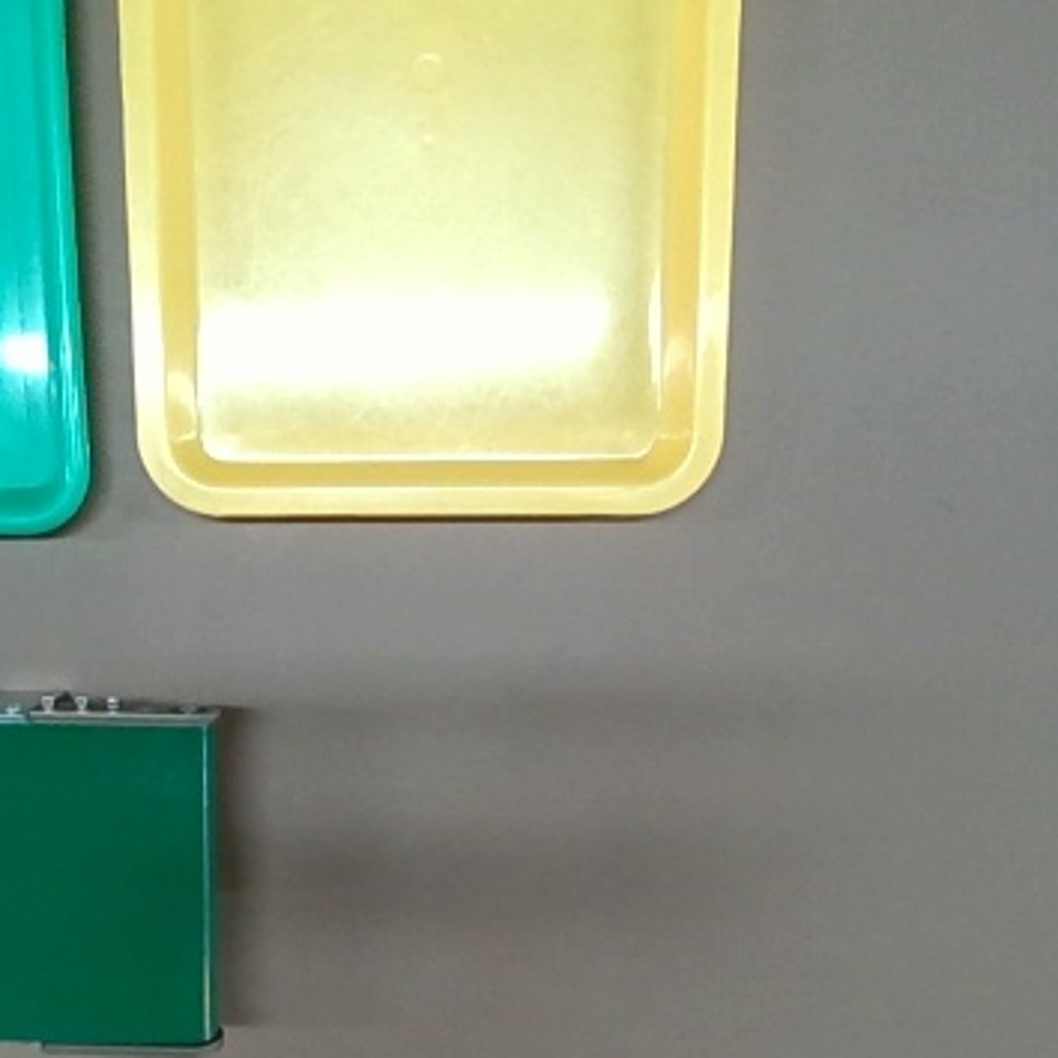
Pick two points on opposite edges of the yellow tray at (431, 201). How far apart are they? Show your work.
True size ≈ 26.1 cm
Edge pixels: (132, 246), (727, 246)
Size in the image = 727 - 132 = 595 px
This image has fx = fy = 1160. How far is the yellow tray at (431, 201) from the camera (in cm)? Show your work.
Distance from the camera = focal length · true size / size in the image = 1160 · 26.1 / 595 = 50.9 cm
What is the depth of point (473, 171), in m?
0.52
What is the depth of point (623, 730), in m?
0.57
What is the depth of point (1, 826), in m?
0.51
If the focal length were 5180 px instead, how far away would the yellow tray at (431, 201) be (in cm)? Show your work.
Distance from the camera = focal length · true size / size in the image = 5180 · 26.1 / 595 = 227.2 cm
